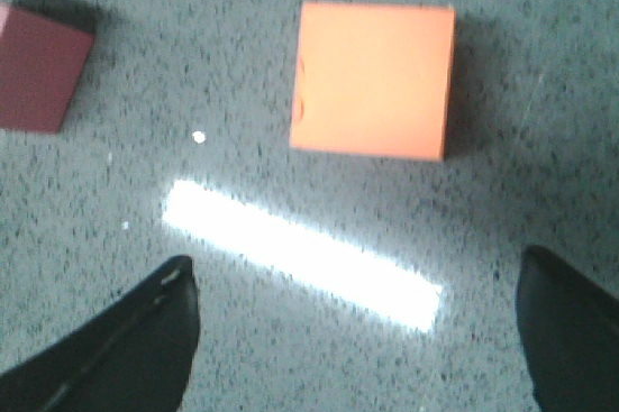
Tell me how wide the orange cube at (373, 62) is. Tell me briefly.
0.061 m wide.

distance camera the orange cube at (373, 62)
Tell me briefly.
Approximately 0.217 m.

